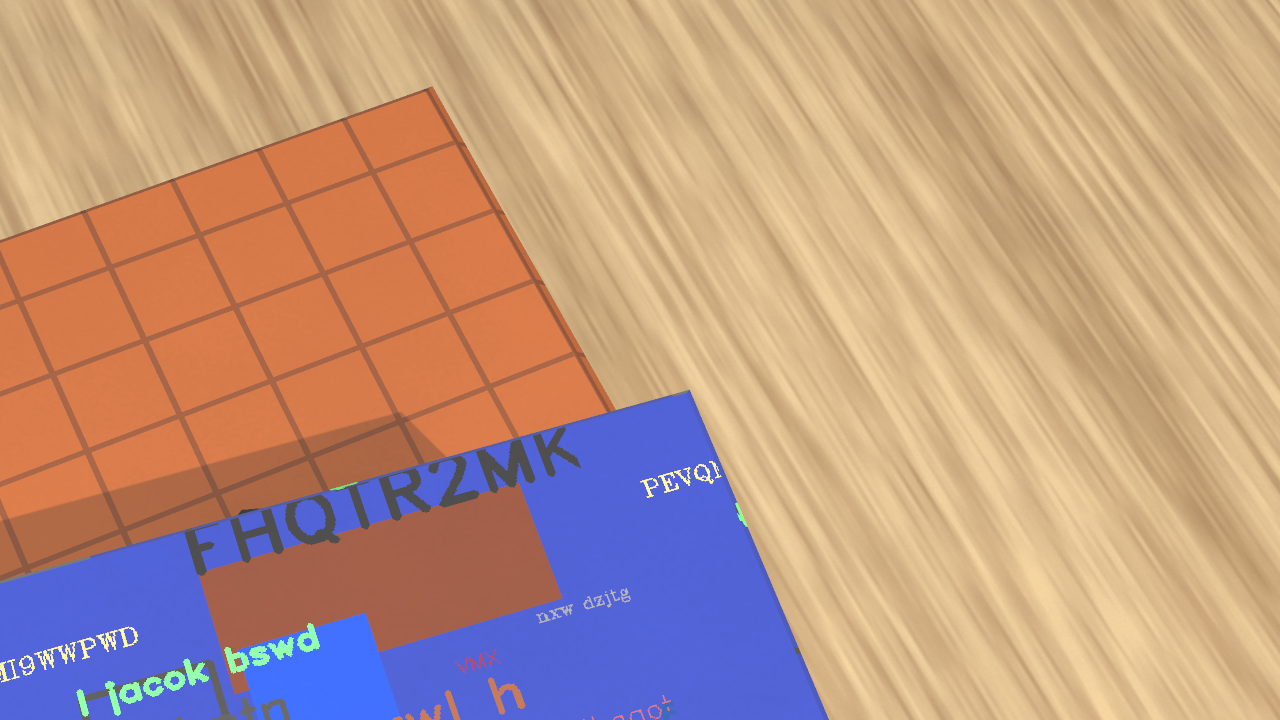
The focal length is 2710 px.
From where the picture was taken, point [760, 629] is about 325 millimetres away.
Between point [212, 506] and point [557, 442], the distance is 101 millimetres.
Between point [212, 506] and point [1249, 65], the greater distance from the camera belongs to point [1249, 65].
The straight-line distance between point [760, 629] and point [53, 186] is 970 millimetres.
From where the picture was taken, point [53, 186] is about 1246 millimetres away.
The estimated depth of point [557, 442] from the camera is 337 millimetres.
